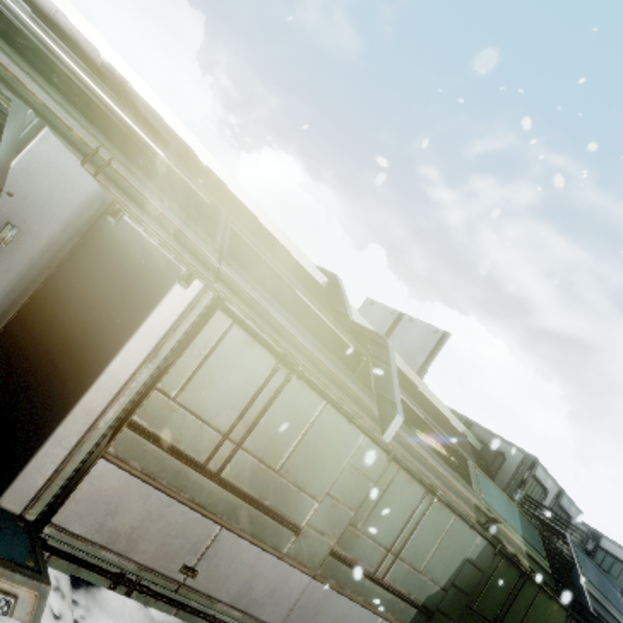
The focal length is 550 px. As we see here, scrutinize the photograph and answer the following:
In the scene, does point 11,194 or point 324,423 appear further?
point 324,423

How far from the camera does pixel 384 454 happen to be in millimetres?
7720

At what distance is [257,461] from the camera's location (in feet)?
21.1

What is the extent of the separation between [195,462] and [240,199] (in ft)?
14.5

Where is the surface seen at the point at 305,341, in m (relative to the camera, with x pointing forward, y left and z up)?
(7.09, 0.12, -0.33)

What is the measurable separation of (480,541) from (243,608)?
14.4 ft

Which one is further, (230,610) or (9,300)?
(230,610)

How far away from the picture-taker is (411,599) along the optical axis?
909cm

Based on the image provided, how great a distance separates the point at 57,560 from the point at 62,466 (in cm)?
87

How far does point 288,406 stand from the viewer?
6445mm

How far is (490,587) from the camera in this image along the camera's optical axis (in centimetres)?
1041

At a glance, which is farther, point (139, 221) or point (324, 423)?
point (324, 423)

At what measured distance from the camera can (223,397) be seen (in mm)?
5854

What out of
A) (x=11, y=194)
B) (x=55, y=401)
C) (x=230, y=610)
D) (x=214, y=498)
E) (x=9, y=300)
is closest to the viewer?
(x=11, y=194)

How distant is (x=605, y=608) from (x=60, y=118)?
530 inches

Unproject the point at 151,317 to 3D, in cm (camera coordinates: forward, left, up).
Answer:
(521, 156, -4)

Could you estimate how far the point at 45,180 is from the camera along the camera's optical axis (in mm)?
3619

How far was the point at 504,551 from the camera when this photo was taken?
10.3 metres

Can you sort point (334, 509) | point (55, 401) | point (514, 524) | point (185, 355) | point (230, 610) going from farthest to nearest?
point (514, 524) → point (334, 509) → point (230, 610) → point (185, 355) → point (55, 401)

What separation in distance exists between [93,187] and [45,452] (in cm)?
253

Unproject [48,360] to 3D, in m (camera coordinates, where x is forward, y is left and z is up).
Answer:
(4.74, 2.35, -0.42)

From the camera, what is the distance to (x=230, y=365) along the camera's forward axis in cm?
577

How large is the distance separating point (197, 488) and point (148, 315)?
2.00 metres
